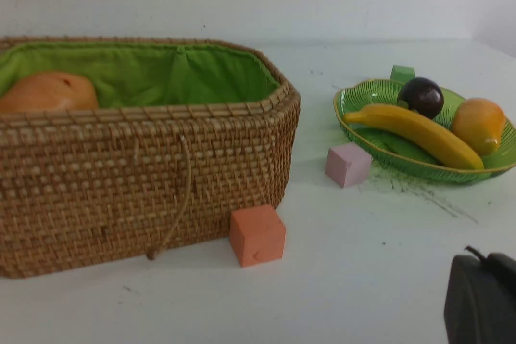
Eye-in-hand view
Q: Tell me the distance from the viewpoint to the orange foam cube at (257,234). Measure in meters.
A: The orange foam cube at (257,234) sits about 0.338 meters away.
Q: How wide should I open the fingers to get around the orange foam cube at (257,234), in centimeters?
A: 4.8 centimeters or so.
